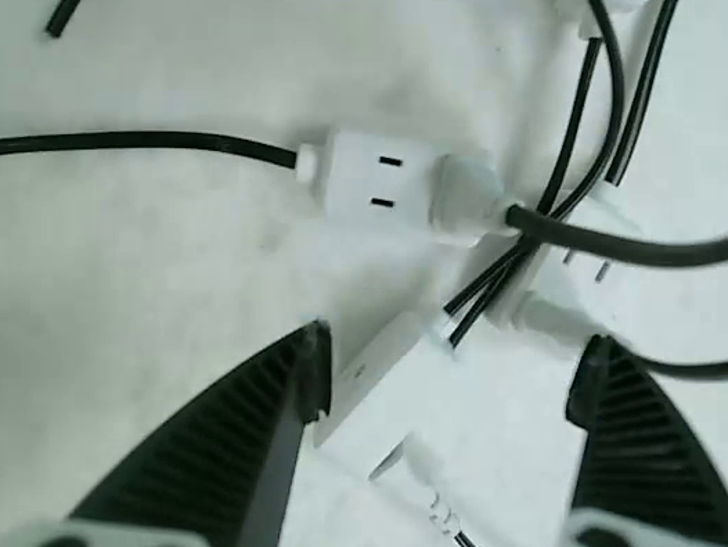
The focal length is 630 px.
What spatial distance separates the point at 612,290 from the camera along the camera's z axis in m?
0.208

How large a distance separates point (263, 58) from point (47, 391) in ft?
0.428

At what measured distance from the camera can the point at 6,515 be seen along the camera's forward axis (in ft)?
0.719

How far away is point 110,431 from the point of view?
215mm

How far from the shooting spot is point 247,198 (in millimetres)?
199

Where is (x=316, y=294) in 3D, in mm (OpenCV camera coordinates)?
(-16, 7, 208)

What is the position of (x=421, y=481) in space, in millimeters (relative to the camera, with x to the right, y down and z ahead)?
(20, 74, 227)

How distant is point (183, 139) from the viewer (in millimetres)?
192

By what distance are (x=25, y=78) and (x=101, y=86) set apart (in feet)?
0.073

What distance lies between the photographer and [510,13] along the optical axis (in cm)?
19.2

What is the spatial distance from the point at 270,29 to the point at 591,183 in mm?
112

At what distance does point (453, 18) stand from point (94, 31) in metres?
0.107

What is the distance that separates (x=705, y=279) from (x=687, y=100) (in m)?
0.061

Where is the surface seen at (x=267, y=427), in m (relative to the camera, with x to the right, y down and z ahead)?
(-0.016, 0.025, 0.103)

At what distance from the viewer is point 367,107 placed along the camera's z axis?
195 mm

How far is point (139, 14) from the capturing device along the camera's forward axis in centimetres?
18.3

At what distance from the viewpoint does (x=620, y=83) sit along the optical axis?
7.77 inches

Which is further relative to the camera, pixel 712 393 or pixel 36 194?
pixel 712 393

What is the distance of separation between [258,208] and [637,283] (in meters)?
0.130

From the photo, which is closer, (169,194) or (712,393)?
(169,194)
